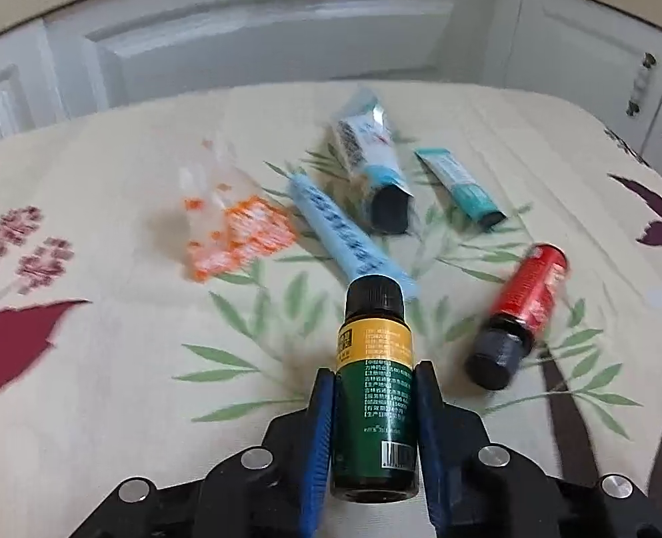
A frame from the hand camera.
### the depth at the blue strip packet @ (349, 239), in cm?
around 18.3 centimetres

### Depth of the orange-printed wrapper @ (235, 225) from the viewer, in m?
around 0.186 metres

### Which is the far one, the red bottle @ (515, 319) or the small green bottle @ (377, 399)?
the red bottle

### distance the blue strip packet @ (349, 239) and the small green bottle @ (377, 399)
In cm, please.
around 9.3 centimetres

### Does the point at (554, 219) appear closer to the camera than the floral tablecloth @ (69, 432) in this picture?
no

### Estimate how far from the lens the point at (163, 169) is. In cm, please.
around 25.4 centimetres

